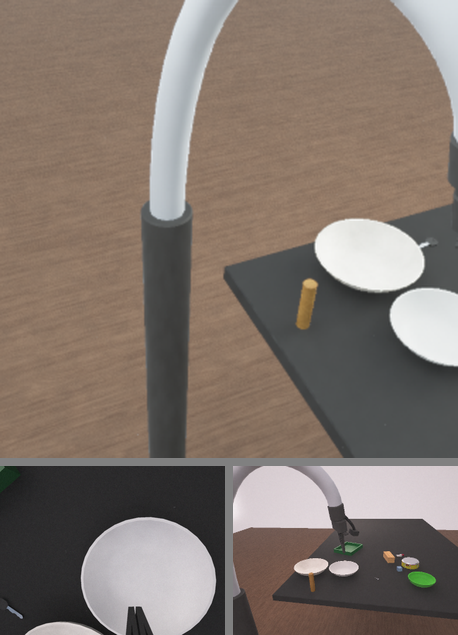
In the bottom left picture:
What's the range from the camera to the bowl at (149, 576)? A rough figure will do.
18 cm
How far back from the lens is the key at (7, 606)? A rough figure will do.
23 cm
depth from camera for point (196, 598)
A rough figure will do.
17 cm
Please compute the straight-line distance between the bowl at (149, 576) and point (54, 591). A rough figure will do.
14 cm
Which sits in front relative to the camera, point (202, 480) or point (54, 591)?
point (202, 480)
